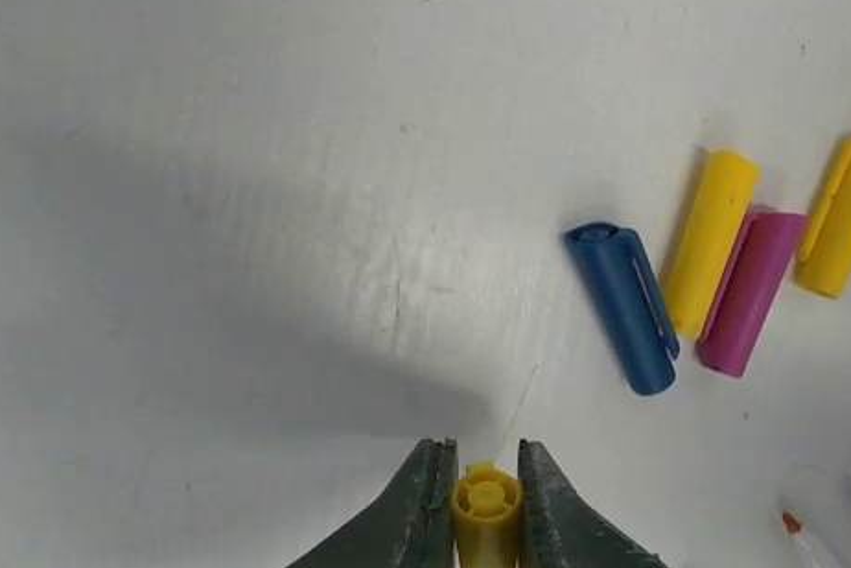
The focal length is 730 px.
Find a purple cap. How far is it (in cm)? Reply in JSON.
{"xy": [750, 290], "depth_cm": 17.0}
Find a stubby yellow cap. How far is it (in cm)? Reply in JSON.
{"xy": [487, 537], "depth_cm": 12.0}
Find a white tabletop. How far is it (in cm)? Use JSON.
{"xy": [175, 196], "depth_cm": 12.7}
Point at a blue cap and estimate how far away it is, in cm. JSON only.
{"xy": [621, 307], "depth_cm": 15.7}
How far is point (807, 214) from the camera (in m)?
0.182
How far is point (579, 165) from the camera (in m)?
0.155
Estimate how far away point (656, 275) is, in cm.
16.9
